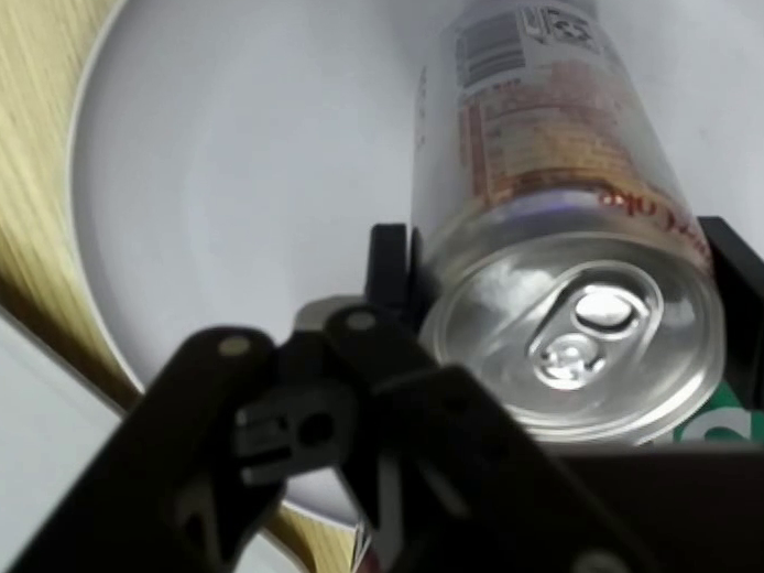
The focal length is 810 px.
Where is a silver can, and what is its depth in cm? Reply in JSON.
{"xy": [558, 194], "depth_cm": 13.4}
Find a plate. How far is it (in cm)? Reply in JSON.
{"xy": [261, 121], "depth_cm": 25.1}
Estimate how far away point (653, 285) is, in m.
0.13
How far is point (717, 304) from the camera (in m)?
0.14
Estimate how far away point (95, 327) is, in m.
0.30
